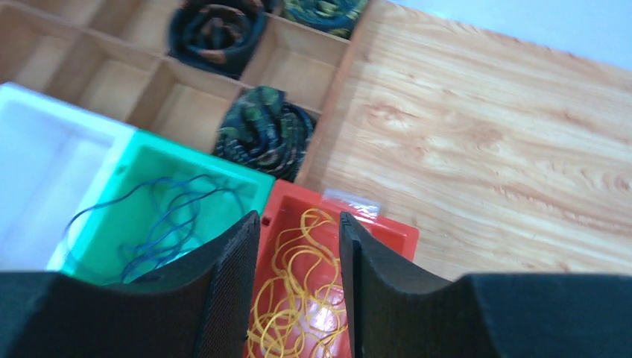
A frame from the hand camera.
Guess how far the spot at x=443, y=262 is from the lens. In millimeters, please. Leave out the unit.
320
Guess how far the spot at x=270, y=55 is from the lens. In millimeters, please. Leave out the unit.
359
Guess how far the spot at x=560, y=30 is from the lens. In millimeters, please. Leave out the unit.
366
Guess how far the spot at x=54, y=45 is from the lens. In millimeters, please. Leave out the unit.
354
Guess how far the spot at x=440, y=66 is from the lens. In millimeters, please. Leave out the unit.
377
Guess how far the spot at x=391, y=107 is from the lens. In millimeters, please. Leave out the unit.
361
